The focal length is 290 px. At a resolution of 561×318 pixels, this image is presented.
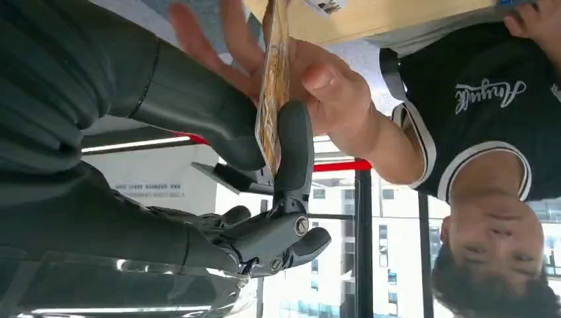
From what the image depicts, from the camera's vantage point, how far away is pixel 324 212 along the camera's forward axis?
3986 mm

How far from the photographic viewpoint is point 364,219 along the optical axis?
3.446 meters

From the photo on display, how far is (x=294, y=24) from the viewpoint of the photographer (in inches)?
21.81
